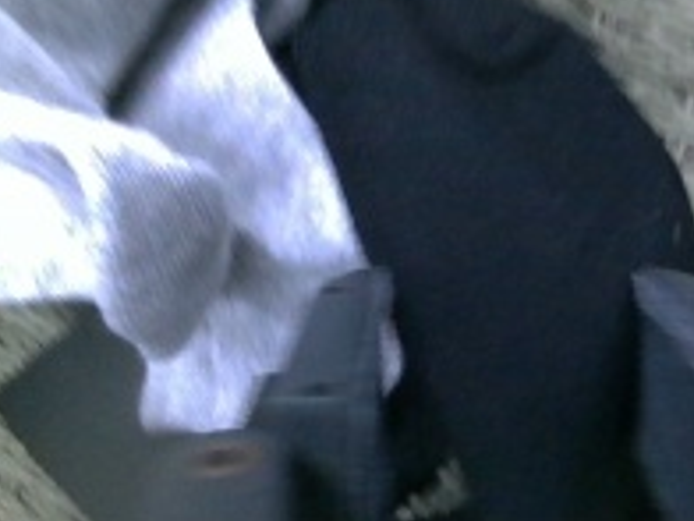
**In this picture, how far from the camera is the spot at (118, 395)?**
16.6 centimeters

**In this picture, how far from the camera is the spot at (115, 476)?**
16.3 centimeters

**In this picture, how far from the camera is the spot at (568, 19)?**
15.7 centimeters

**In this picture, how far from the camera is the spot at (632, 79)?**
15.1 centimeters

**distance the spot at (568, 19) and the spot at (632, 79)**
1.9 centimeters

